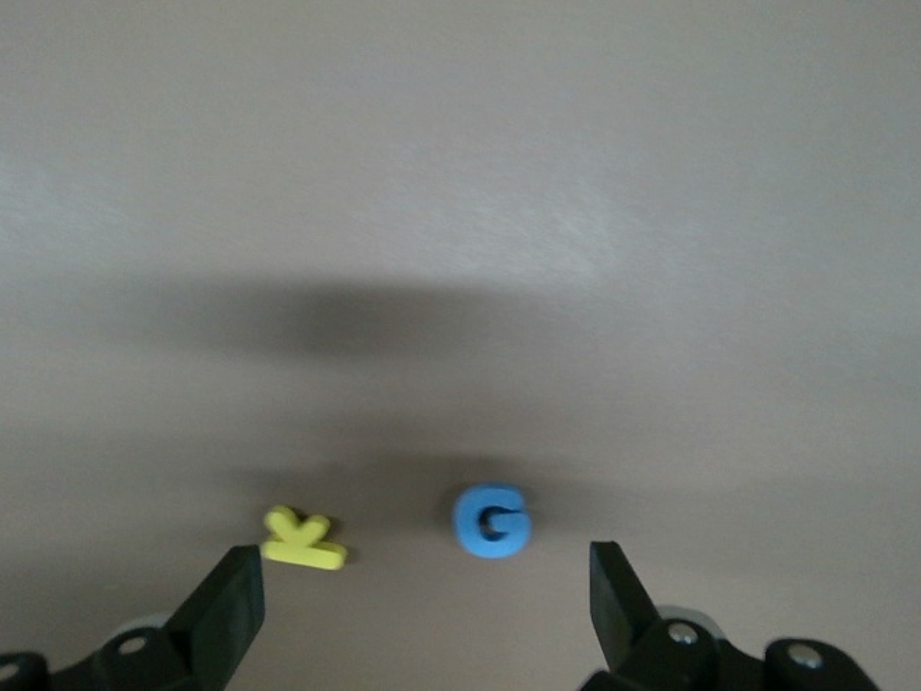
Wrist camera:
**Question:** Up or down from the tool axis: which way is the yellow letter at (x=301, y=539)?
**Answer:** Down

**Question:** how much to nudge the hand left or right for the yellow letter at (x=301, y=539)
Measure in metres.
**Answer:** Left by 0.059 metres

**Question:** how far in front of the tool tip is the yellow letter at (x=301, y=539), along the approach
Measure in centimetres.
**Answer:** Approx. 7.3 centimetres

